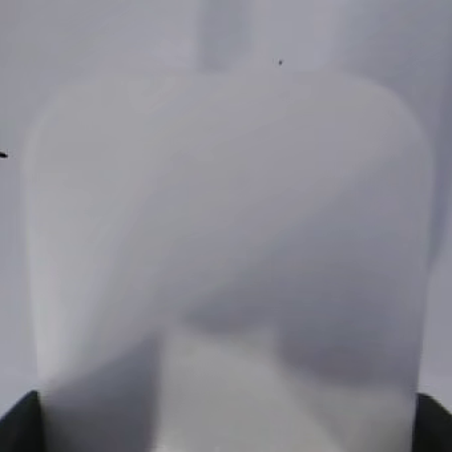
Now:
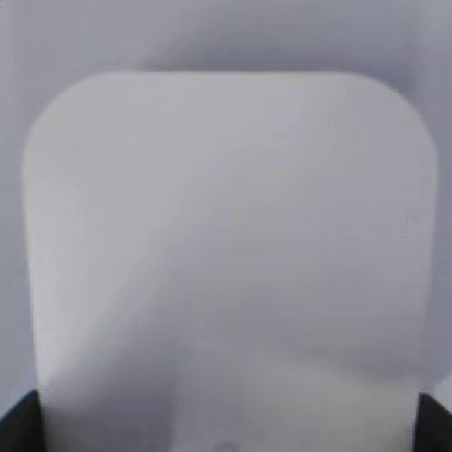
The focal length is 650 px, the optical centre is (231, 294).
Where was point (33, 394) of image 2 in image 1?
on the gripper
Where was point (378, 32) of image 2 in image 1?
out of view
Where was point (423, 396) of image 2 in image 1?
on the gripper
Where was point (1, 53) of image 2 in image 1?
out of view
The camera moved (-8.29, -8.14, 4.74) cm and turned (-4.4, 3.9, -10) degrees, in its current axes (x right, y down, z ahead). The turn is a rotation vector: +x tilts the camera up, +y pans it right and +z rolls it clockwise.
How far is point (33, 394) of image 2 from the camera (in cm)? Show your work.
In image 1: it moves with the camera, so can't triangulate
Depth by eye ≈ 11.3 cm
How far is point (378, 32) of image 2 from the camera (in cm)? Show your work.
In image 1: out of view, so can't triangulate
Depth by eye ≈ 11.7 cm
